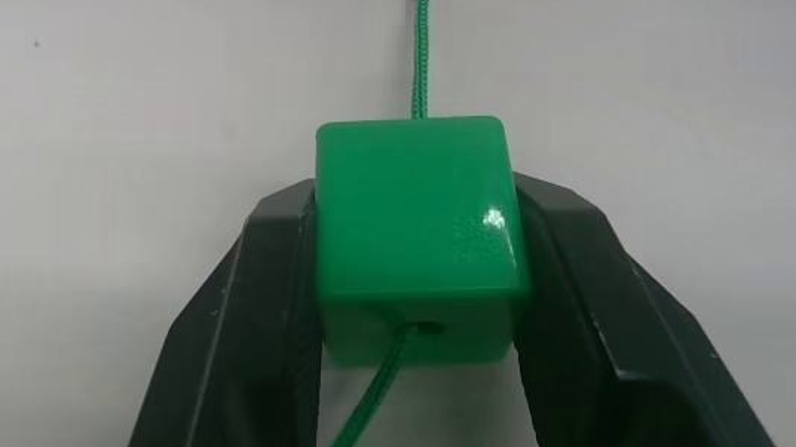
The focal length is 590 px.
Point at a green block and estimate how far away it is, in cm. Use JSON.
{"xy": [422, 247], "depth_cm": 7.5}
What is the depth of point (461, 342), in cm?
8.6
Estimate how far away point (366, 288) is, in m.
0.073
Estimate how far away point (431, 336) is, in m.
0.083
